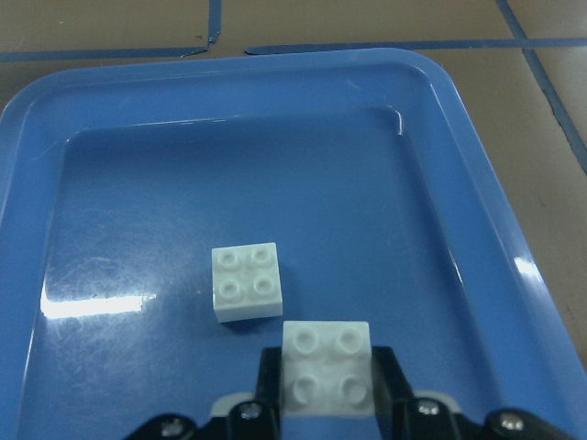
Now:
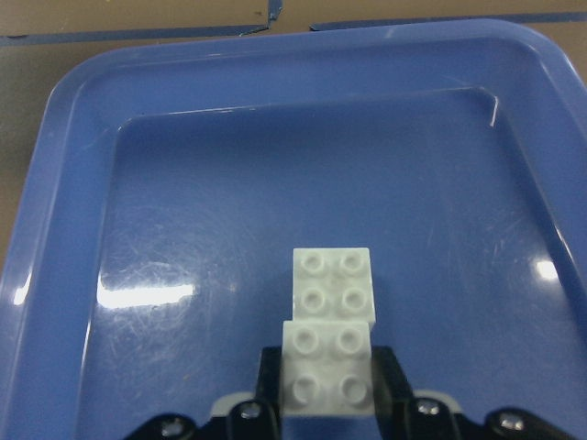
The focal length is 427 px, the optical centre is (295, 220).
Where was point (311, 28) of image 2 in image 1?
[245, 52]
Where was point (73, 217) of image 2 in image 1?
[23, 219]
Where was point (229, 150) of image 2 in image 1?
[167, 160]
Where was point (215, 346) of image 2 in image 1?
[146, 327]
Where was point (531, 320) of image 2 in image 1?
[412, 299]
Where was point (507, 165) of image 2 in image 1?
[404, 171]
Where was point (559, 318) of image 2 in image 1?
[435, 297]
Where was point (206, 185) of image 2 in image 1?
[145, 190]
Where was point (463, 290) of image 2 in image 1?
[359, 275]
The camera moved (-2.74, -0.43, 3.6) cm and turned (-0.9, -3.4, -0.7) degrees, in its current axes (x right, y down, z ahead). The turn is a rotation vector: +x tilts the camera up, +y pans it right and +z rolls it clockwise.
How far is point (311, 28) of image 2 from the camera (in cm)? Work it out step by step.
In image 1: (245, 52)
Lens distortion: small
With the camera's turn undone = (245, 52) rotated by (0.9, 3.4, 0.7) degrees = (272, 45)
Parallax in x = 272 - 311 = -39 px
Pixels from centre = 272 - 295 = -23 px
Depth = (focal length * move right - pixels from centre * move ahead) / parallax = (427 * (-2.74) - (-23) * 3.6) / (-39) = (-1169.98 - (-82.8)) / (-39) = -1087.18 / (-39) = 27.9 cm
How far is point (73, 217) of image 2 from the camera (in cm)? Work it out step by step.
In image 1: (23, 219)
Lens distortion: small
With the camera's turn undone = (23, 219) rotated by (0.9, 3.4, 0.7) degrees = (57, 209)
Parallax in x = 57 - 73 = -16 px
Pixels from centre = 57 - 295 = -238 px
Depth = (focal length * move right - pixels from centre * move ahead) / parallax = (427 * (-2.74) - (-238) * 3.6) / (-16) = (-1169.98 - (-856.8)) / (-16) = -313.18 / (-16) = 19.6 cm
